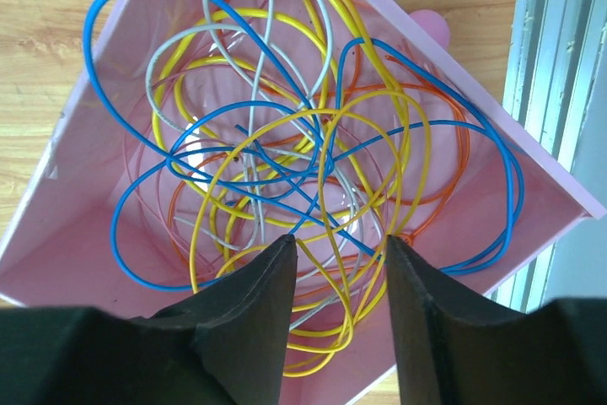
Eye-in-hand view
how far r the fingers from the aluminium rail at (544,101)
Report lengths in centimetres.

The gap is 15.9cm.

What's the depth to the pink tray at (38,228)? Report lengths in centimetres.

It's about 13.7cm away.

How far does the pink tray at (38,228) sit to either side of the jaws? Report lengths in centimetres.

Should be 11.0cm left.

